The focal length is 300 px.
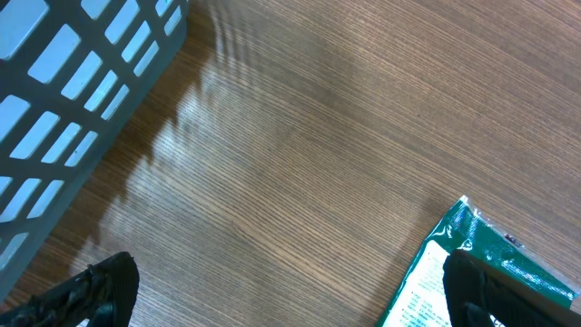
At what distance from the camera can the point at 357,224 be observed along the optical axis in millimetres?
250

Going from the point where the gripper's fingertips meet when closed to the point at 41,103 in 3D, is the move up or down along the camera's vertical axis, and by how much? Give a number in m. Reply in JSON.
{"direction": "up", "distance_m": 0.062}

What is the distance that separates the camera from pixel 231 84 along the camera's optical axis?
260 millimetres

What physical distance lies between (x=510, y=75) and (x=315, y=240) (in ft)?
0.830

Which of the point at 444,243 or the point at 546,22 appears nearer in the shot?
the point at 444,243

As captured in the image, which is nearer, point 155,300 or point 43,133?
point 43,133

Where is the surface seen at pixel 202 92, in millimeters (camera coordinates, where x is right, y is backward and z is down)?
(-77, -256, -63)

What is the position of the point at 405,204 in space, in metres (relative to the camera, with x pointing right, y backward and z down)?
(0.100, -0.257, 0.035)

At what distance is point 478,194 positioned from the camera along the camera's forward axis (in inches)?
10.45

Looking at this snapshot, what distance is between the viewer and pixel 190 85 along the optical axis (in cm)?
25.6

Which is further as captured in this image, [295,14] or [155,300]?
[295,14]

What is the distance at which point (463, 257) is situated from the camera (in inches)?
3.38

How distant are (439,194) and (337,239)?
102 mm

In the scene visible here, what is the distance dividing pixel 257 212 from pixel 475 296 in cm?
18.3

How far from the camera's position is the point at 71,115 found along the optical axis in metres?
0.160

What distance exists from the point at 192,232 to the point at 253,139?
0.091 meters

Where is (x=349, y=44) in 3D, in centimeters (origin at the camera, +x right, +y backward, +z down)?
(5.5, -27.8, -11.3)

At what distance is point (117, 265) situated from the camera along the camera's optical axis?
0.083 meters

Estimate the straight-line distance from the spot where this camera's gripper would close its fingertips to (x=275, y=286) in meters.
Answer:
0.154

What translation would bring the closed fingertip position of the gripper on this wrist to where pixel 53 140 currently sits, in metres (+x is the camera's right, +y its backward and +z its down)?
(-0.127, -0.061, -0.047)

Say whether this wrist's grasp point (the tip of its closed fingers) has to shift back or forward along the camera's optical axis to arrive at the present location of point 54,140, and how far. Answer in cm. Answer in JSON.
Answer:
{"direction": "forward", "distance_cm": 6.2}

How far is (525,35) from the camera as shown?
0.299 meters

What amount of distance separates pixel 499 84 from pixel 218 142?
27.6 cm

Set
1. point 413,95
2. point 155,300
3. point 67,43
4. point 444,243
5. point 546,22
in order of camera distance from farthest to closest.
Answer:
1. point 546,22
2. point 413,95
3. point 444,243
4. point 155,300
5. point 67,43

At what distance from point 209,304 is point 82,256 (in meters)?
0.105

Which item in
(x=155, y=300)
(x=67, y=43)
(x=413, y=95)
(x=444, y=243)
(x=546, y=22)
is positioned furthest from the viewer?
(x=546, y=22)

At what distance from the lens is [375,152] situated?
26.2 centimetres
